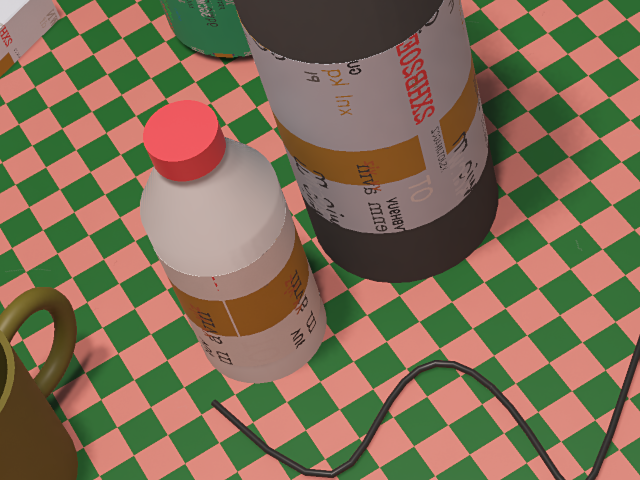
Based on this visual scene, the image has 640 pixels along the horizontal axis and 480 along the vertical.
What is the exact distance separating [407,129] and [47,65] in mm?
276

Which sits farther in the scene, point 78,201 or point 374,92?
point 78,201

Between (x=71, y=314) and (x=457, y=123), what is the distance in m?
0.188

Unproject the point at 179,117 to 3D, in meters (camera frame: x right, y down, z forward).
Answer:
(-0.055, -0.048, 0.699)

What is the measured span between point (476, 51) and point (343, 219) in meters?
0.147

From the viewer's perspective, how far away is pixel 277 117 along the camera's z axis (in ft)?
2.456

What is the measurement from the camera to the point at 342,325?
805mm

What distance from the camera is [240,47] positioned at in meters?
0.895

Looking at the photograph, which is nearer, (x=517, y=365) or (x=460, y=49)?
(x=460, y=49)

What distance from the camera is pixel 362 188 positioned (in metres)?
0.754

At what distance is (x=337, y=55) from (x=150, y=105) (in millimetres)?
237

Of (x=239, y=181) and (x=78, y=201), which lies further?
(x=78, y=201)

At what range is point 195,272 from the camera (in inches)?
28.57

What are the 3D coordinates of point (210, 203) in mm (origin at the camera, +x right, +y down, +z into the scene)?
(-43, -14, 705)

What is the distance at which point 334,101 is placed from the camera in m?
0.707

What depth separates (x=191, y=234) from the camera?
0.711m

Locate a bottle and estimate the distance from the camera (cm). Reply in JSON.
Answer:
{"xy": [229, 247], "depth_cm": 71.3}

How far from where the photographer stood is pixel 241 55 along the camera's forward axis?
2.952 feet
